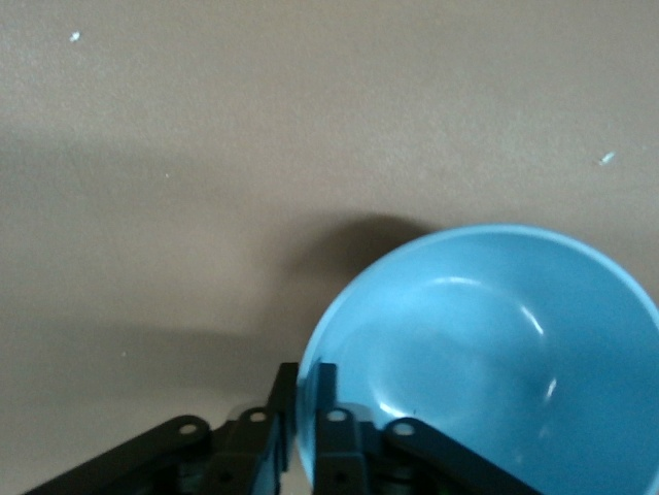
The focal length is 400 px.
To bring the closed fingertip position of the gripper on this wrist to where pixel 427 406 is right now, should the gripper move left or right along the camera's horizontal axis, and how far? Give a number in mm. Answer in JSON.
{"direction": "right", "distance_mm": 52}

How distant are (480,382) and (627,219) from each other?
0.11 m

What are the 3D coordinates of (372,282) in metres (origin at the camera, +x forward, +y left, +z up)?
(0.162, -0.016, -0.012)

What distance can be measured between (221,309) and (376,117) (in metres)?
0.10

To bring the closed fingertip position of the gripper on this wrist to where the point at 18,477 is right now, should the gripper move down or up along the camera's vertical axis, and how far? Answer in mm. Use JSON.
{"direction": "down", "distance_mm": 35}

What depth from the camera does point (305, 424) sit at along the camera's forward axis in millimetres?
135

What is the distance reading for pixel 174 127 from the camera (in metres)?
0.15

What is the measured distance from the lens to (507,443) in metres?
0.17

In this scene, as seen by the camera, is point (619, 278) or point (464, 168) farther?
point (464, 168)

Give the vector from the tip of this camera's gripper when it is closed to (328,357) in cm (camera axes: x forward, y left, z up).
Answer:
(0.1, -0.9, 1.9)

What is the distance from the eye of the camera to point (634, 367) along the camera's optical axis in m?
0.14

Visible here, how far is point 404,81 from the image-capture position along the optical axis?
16.3 cm

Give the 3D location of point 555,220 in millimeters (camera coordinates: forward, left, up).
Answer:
(186, -104, 15)

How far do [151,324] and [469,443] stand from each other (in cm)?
14.5

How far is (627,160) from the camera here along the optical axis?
0.18m

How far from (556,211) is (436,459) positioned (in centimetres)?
13.6

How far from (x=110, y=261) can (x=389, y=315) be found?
0.12m

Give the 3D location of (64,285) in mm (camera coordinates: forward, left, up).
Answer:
(158, 107, -13)

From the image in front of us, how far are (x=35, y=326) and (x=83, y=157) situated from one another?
7.1 cm

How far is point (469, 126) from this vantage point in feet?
0.56

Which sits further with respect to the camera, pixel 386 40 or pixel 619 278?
pixel 386 40

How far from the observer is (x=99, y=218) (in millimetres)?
155

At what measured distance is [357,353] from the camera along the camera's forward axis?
0.17 meters

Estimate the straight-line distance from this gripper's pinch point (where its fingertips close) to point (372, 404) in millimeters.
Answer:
29

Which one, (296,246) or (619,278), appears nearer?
(619,278)
